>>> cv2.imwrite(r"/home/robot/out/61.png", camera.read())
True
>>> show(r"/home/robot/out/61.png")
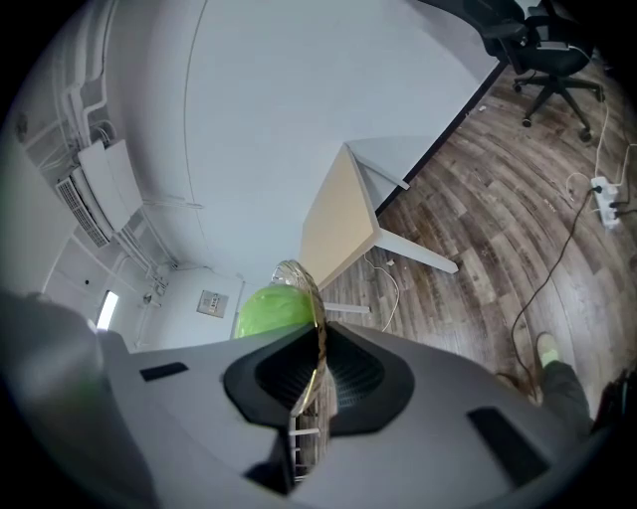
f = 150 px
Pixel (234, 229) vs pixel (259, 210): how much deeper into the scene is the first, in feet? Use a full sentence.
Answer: Pixel (234, 229) is more remote from the camera than pixel (259, 210) by 0.8 feet.
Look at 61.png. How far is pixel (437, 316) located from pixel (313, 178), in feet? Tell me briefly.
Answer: The Euclidean distance from pixel (437, 316) to pixel (313, 178) measures 4.7 feet.
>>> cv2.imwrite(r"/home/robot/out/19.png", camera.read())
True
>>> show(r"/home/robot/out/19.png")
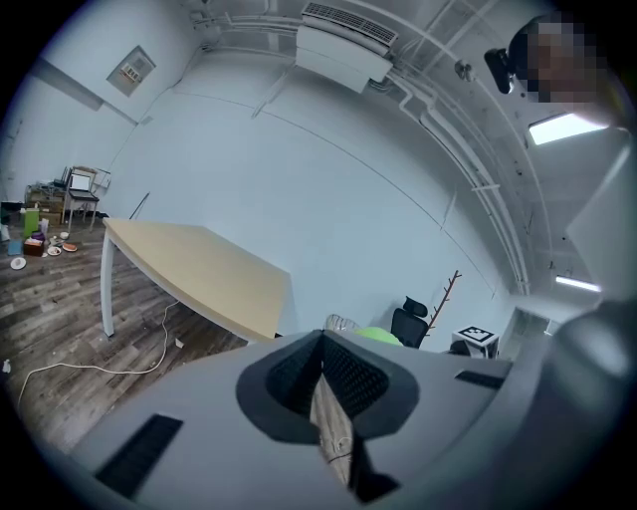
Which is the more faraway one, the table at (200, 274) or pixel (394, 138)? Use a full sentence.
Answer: Of the table at (200, 274) and pixel (394, 138), the more distant from the viewpoint is pixel (394, 138).
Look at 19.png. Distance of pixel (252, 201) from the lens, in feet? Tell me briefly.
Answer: The depth of pixel (252, 201) is 4.2 feet.
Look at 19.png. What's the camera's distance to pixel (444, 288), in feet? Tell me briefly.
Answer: Along the camera's viewing axis, pixel (444, 288) is 5.4 feet out.
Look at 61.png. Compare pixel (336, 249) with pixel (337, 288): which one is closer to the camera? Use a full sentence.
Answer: For pixel (336, 249) versus pixel (337, 288), closer to the camera is pixel (336, 249).
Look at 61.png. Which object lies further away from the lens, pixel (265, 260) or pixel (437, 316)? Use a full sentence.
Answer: Of the pair pixel (265, 260) and pixel (437, 316), the one farther out is pixel (265, 260).
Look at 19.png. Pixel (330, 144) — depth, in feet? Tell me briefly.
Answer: Pixel (330, 144) is at a depth of 4.2 feet.
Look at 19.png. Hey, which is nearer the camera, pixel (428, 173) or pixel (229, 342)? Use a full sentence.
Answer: For pixel (428, 173) versus pixel (229, 342), closer to the camera is pixel (229, 342).
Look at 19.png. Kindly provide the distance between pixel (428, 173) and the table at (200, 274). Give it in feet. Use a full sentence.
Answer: The Euclidean distance from pixel (428, 173) to the table at (200, 274) measures 7.6 feet.
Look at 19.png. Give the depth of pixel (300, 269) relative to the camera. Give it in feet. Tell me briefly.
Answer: The scene depth at pixel (300, 269) is 4.7 feet.
